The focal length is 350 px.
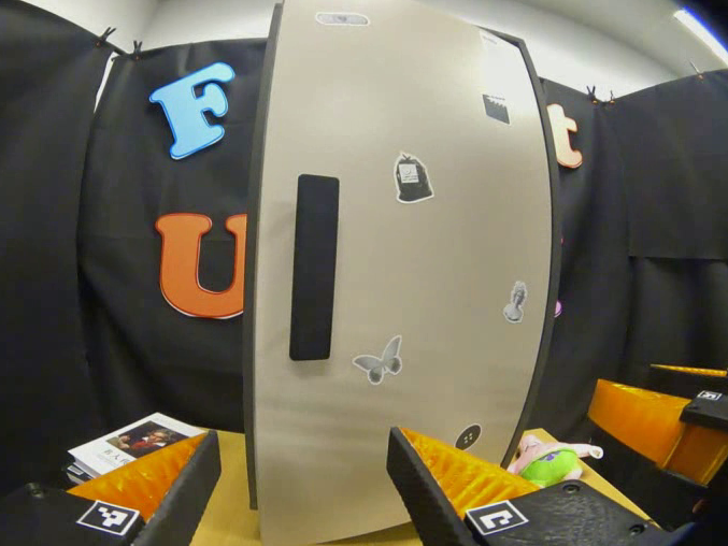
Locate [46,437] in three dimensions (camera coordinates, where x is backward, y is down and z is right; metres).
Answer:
(-0.493, 0.486, -0.796)

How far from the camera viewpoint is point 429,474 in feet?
0.325

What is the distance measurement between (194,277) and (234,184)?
0.929 ft

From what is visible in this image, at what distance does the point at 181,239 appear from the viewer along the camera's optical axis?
75.4cm

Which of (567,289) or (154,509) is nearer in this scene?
(154,509)

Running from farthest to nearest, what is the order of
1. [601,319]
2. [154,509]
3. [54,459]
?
[601,319]
[54,459]
[154,509]

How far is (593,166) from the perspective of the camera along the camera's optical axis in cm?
82.7

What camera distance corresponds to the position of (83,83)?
580mm

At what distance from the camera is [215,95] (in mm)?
785

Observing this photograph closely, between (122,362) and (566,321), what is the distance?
4.120ft

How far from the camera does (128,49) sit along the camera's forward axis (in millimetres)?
718

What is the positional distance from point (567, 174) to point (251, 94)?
925mm

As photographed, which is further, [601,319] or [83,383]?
[601,319]

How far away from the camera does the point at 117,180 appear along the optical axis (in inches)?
28.52

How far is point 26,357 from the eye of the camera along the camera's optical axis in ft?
1.609

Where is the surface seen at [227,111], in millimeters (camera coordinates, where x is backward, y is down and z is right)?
(-792, -511, -354)

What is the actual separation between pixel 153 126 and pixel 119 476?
3.326 ft

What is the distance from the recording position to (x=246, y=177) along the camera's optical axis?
789 mm

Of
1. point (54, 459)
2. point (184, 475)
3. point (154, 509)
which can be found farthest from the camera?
point (54, 459)

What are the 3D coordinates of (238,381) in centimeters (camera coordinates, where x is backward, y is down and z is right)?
(-77.1, 30.5, -30.6)

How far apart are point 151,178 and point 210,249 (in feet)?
0.964

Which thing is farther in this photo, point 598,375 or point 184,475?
point 598,375

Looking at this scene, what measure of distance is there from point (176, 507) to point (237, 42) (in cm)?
121.1
